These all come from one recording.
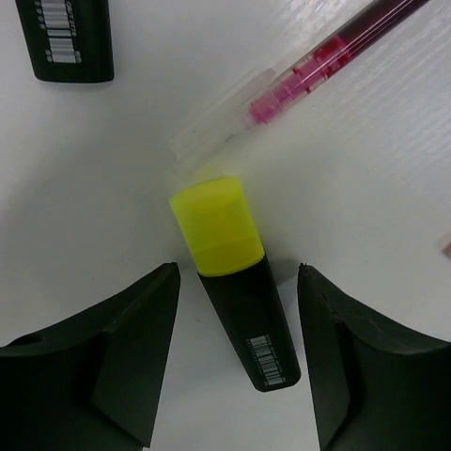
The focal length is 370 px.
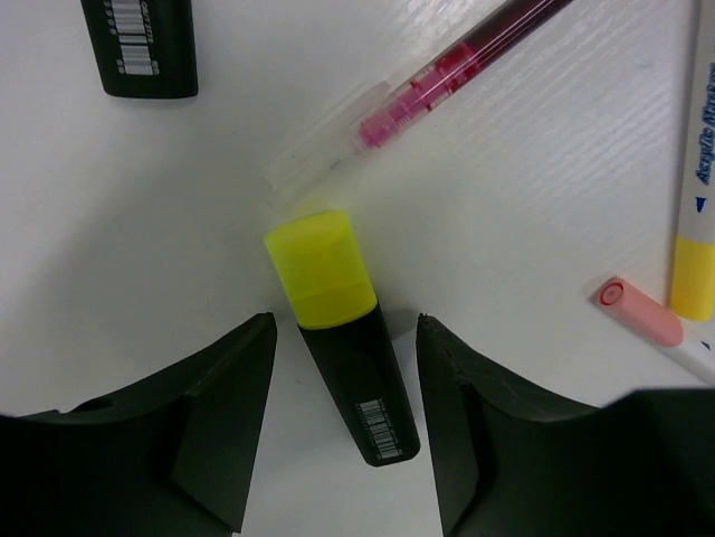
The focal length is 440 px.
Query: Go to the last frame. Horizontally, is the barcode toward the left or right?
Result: left
